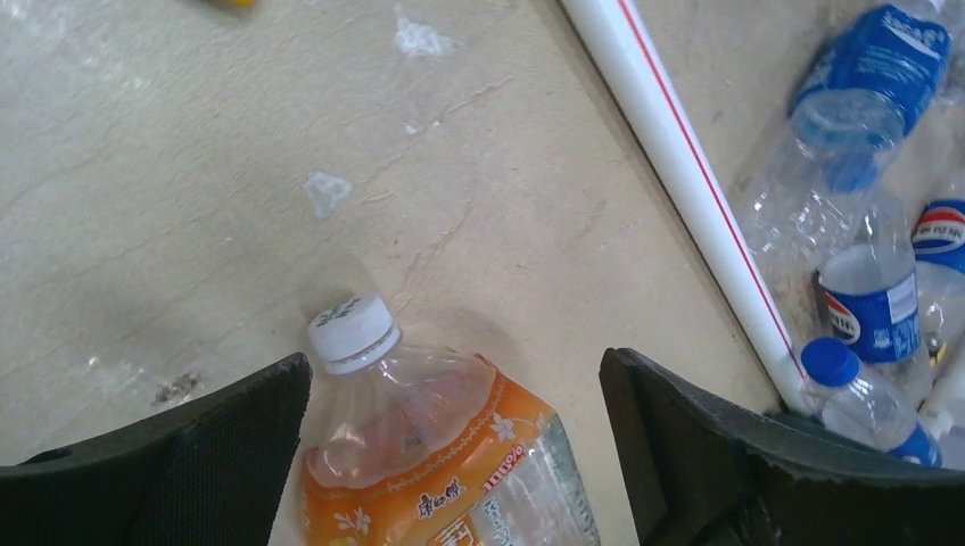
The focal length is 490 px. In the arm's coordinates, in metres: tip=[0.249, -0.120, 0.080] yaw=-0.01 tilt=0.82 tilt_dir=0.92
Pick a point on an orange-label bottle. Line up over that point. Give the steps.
Orange-label bottle: pixel (432, 456)
Spot straight below the gripper: (397, 313)
Gap right in the image: about 0.000 m
Gap up in the image: about -0.046 m
Image right, in the arm's axes = (cos(yaw), sin(yaw)) = (cos(-0.01), sin(-0.01)) = (1.000, -0.010)
Image up, in the arm's axes = (-sin(yaw), cos(yaw)) = (0.010, 1.000)
Move = gap right * image right + gap up * image up = 0.000 * (1.000, -0.010) + (-0.046) * (0.010, 1.000) = (0.000, -0.046) m
Target = tip + move = (0.249, -0.120) + (0.000, -0.046) = (0.249, -0.166) m
Distance to move = sqrt(0.000^2 + (-0.046)^2) = 0.046 m
Lined up before the move (within 0.02 m)? 0.046 >= 0.02, so no
